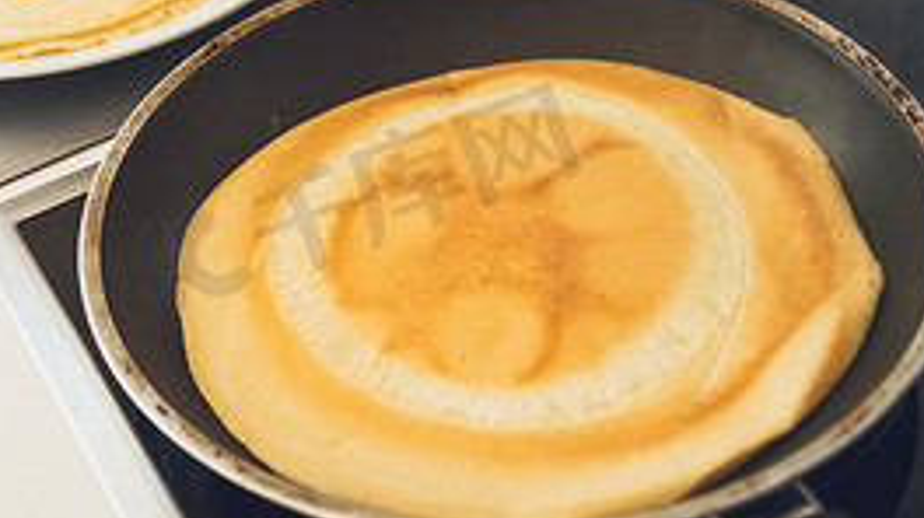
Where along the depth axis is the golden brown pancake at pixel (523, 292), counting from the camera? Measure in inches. 21.6 inches
